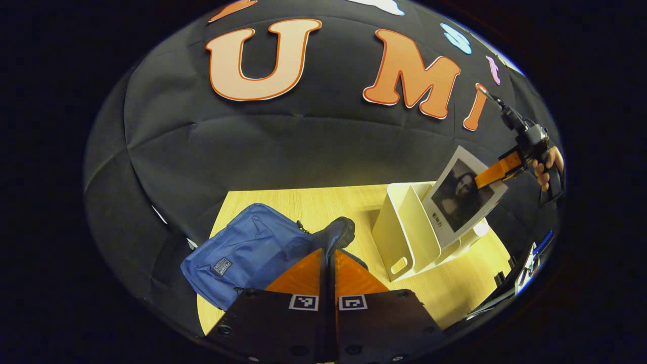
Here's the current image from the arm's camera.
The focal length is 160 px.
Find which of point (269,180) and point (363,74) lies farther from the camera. point (269,180)
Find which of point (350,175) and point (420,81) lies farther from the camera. point (350,175)
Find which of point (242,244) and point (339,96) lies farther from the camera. point (339,96)
